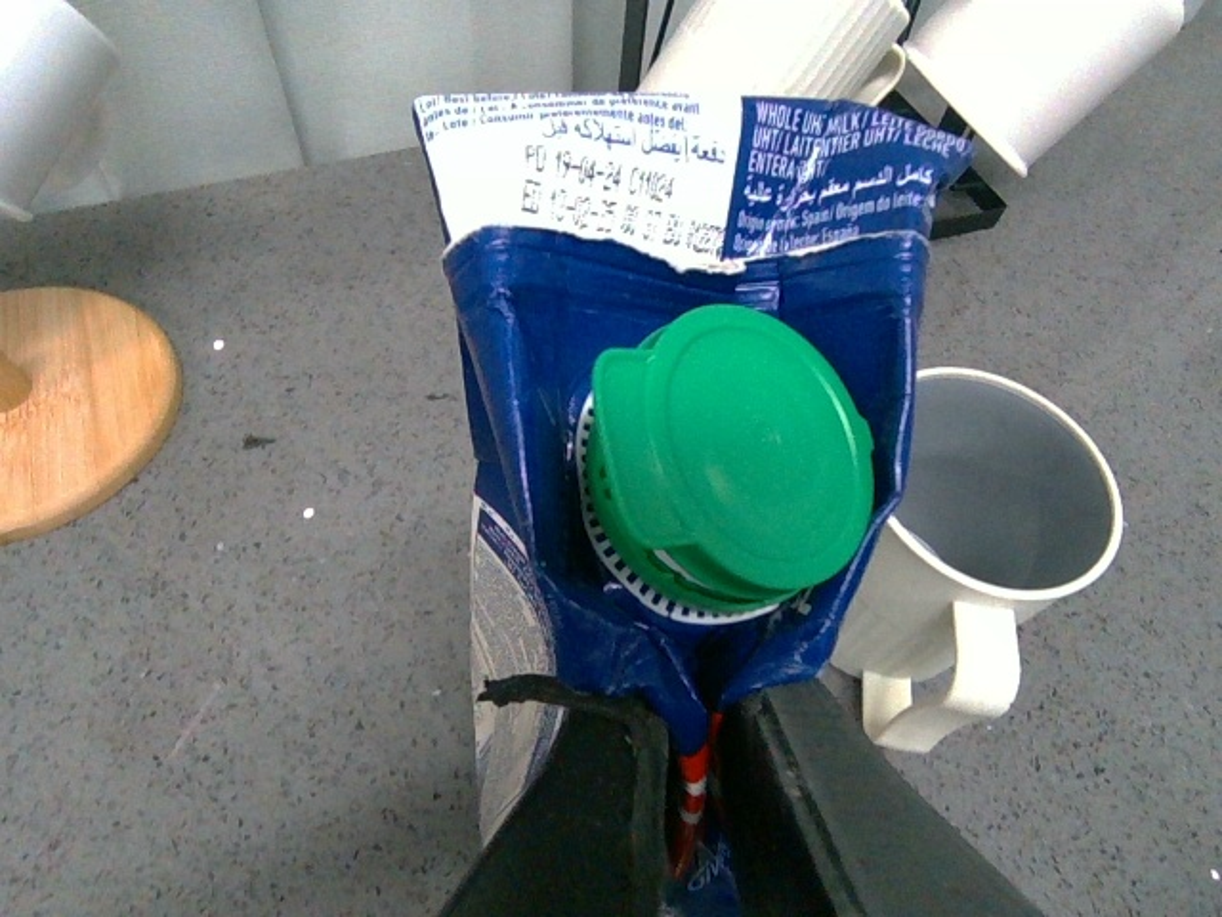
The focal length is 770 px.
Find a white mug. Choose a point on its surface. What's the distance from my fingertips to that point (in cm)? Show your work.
Where the fingertips would meet: at (686, 608), depth ≈ 10.2 cm
White mug: at (1007, 524), depth ≈ 27.2 cm
Forward = object depth - fingertip depth = 27.2 - 10.2 = 17.0 cm
Right of the fingertips ≈ 13.3 cm
Down from the fingertips ≈ 0.1 cm
Total distance = sqrt(forward^2 + right^2 + down^2) = sqrt(17.0^2 + 13.3^2 + 0.1^2) = 21.6 cm
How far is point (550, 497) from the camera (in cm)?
7.8
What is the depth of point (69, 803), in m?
0.241
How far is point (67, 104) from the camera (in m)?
0.245
